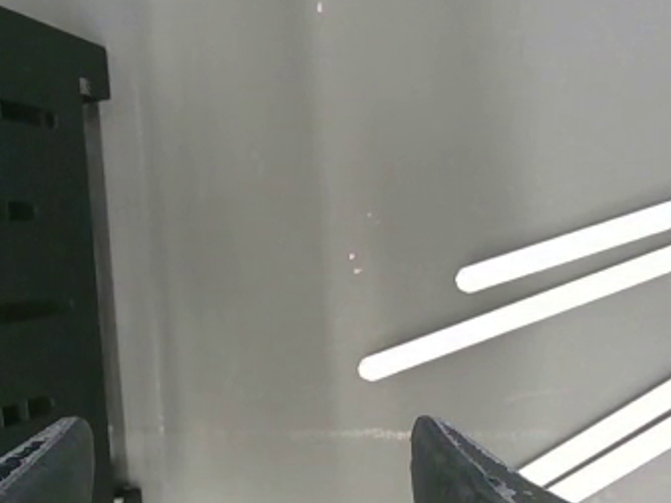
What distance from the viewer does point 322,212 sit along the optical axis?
27.0 centimetres

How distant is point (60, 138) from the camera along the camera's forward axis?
10.45 inches

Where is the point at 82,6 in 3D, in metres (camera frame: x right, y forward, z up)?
(-0.096, 0.298, 0.092)

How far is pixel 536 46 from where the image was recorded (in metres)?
0.249

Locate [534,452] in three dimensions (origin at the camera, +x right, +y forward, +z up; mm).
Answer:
(63, 250, -64)

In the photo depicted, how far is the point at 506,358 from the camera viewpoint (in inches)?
9.93

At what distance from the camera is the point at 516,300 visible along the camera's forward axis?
0.251m

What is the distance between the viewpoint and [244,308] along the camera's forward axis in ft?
0.916

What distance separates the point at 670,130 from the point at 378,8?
0.097m

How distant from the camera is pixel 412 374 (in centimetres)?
26.1

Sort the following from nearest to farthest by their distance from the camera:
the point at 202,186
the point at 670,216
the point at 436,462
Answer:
the point at 436,462 → the point at 670,216 → the point at 202,186

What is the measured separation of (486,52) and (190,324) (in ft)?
0.449

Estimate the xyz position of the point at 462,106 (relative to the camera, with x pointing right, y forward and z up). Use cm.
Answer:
(3.9, 25.6, 4.5)

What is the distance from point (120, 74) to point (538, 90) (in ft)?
0.489

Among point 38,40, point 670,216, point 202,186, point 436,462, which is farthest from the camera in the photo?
point 202,186

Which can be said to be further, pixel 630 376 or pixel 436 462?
pixel 630 376

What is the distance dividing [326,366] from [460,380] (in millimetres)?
46

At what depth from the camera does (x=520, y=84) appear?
9.88 inches

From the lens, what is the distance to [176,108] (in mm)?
286

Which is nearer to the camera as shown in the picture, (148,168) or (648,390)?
(648,390)

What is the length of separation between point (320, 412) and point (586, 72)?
137mm

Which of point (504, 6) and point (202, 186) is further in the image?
point (202, 186)

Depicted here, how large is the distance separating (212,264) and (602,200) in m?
0.132
